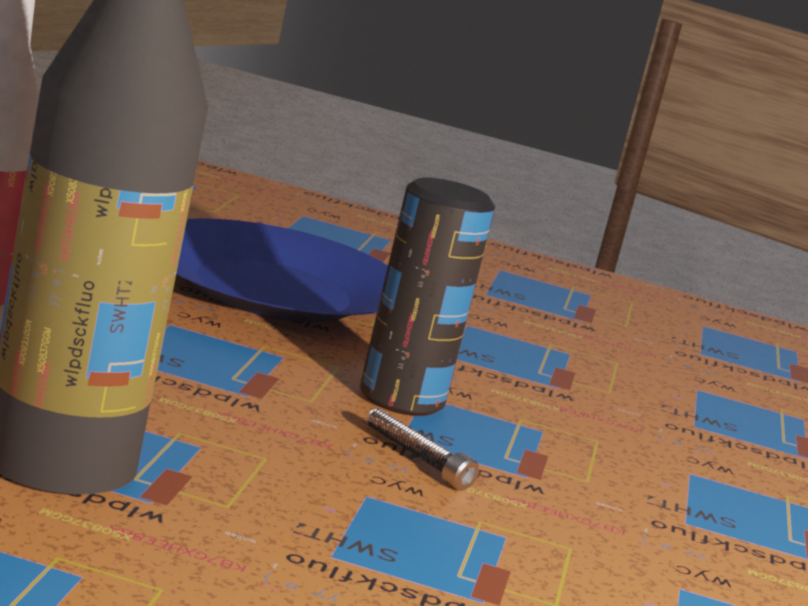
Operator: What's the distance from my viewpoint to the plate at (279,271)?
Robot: 118.8 centimeters
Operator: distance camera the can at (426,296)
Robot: 96.2 centimeters
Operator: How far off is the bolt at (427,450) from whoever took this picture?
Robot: 91.3 centimeters
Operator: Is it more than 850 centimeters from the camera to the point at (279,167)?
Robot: no
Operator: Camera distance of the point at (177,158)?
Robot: 75.3 centimeters
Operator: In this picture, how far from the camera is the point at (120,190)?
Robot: 74.2 centimeters
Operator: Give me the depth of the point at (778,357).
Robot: 128.3 centimeters
